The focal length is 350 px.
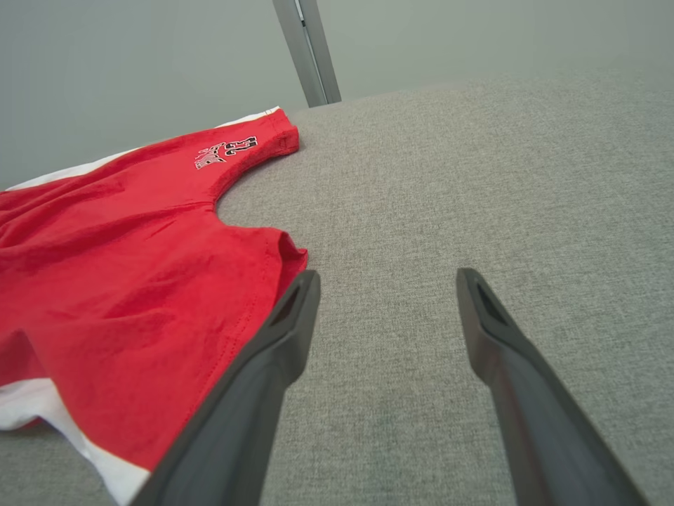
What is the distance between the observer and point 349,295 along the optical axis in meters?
0.18

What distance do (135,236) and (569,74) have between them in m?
0.40

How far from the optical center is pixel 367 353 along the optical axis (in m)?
0.16

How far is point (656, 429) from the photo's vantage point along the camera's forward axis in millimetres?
112

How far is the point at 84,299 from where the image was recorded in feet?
0.72

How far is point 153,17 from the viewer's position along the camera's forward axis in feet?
2.02

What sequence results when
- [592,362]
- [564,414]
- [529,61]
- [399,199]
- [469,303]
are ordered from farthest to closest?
[529,61] > [399,199] > [592,362] > [469,303] > [564,414]

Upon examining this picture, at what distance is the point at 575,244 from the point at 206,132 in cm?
35.7

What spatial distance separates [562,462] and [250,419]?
5.5cm

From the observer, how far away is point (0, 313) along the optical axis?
0.23 metres

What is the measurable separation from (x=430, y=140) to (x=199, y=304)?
202 millimetres

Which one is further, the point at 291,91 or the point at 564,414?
the point at 291,91

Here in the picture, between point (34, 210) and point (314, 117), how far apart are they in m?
0.26

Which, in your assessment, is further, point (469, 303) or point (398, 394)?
point (398, 394)

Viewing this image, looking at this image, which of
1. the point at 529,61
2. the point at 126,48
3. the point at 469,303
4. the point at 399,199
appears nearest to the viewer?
the point at 469,303

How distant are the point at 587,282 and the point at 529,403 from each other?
0.409 feet

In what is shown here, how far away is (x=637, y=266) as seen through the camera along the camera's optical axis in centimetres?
15.1

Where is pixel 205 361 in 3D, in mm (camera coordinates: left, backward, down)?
(61, -171, 51)

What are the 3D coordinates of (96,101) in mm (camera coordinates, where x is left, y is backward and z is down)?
(482, -733, -305)

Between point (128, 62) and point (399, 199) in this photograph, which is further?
point (128, 62)

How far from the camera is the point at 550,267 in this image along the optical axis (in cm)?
16.3

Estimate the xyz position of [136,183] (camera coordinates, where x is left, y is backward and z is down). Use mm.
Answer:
(180, -331, -63)

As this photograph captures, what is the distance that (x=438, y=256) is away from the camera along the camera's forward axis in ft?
0.61
